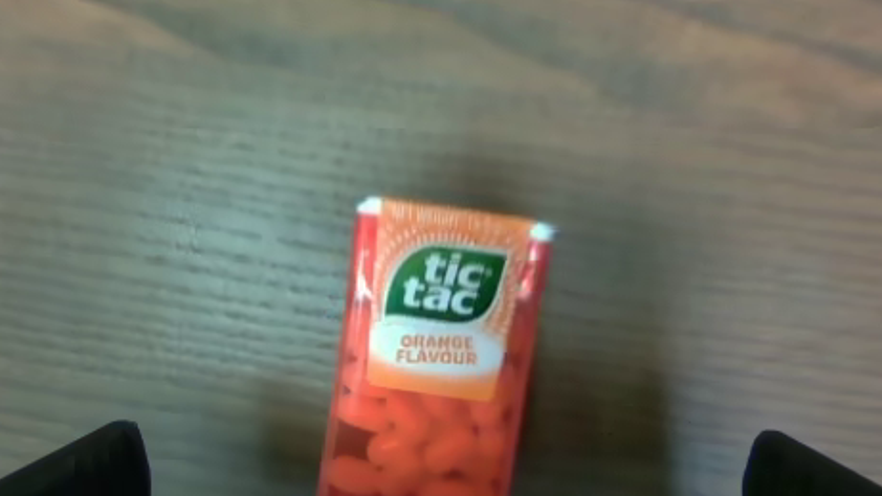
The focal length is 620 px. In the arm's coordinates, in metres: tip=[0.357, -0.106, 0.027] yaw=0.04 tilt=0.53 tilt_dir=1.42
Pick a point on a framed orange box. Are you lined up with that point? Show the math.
Framed orange box: pixel (437, 370)
Going straight down, the gripper lands at: (429, 437)
Error right in the picture ≈ 0.001 m
Error up in the picture ≈ 0.012 m
Picture right, in the arm's axes = (cos(yaw), sin(yaw)) = (cos(0.04), sin(0.04)) = (0.999, 0.040)
Picture up, in the arm's axes = (-sin(yaw), cos(yaw)) = (-0.040, 0.999)
Move = error right * picture right + error up * picture up = 0.001 * (0.999, 0.040) + 0.012 * (-0.040, 0.999) = (0.001, 0.012) m
Goal = tip + move = (0.357, -0.106) + (0.001, 0.012) = (0.358, -0.094) m
Distance to move = sqrt(0.001^2 + 0.012^2) = 0.012 m
Lined up (within 0.02 m)? 0.012 < 0.02, so yes
